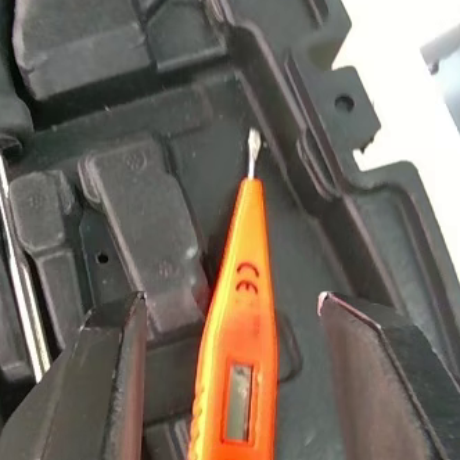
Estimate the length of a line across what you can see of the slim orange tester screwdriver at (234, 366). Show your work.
Real size ≈ 1.8 cm
Edges: (198, 362), (278, 371)
Size in the image = √((278 − 198)² + (371 − 362)²) = 81 px
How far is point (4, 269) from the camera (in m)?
0.138
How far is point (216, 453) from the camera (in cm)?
11.4
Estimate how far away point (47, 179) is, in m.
0.137
